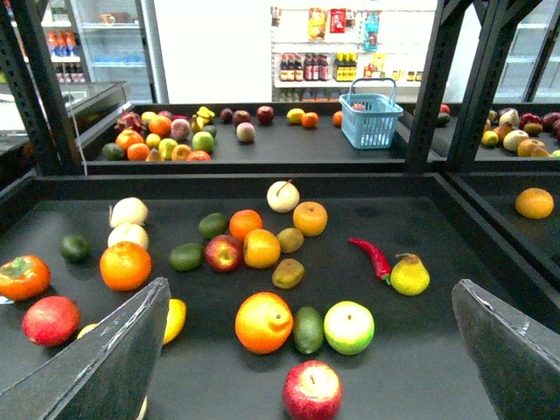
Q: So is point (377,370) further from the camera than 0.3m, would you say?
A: Yes
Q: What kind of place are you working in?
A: It looks like a grocery store or a mock-up of one, with dark produce displays and shelves of bottles behind them.
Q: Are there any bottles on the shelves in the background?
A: Yes, there are rows of bottles on the shelves at the back.
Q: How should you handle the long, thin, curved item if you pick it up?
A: Grip it lightly around the middle so that it doesn't get crushed or snapped.
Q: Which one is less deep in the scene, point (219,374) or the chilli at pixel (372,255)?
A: For point (219,374) versus the chilli at pixel (372,255), closer to the camera is point (219,374).
